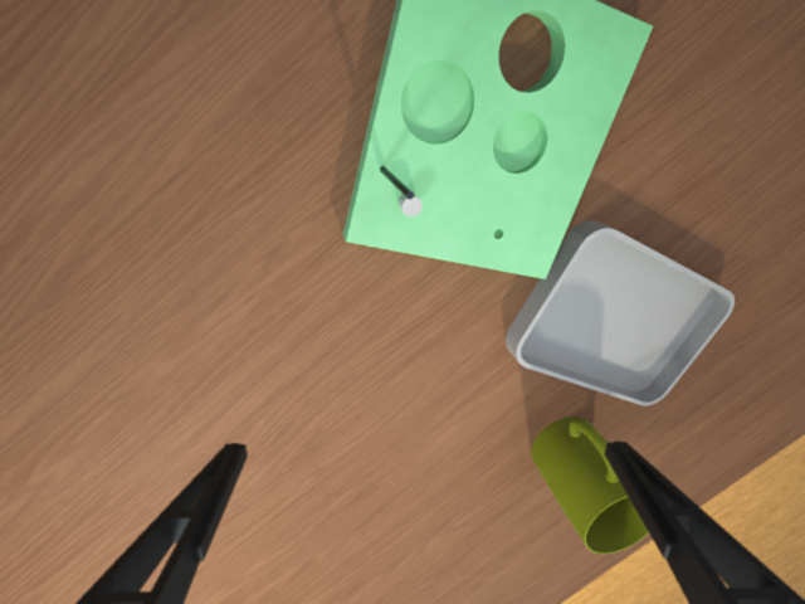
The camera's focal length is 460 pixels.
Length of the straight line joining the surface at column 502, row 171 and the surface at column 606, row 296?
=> 16 centimetres
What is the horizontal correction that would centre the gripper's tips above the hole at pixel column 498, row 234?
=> 11 centimetres
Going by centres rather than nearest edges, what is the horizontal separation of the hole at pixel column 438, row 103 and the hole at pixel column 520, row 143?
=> 6 centimetres
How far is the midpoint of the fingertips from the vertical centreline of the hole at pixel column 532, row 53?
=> 15 centimetres
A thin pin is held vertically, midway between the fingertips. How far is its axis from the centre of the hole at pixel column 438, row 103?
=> 9 centimetres
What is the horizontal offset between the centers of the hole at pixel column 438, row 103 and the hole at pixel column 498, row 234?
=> 10 centimetres
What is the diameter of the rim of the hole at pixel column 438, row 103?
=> 5 centimetres
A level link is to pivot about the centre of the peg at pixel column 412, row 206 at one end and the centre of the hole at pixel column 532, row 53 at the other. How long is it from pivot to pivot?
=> 11 centimetres
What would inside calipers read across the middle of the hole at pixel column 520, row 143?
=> 4 centimetres
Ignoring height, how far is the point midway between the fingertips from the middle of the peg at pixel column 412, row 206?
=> 5 centimetres
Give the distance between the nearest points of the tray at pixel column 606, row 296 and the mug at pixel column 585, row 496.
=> 3 centimetres
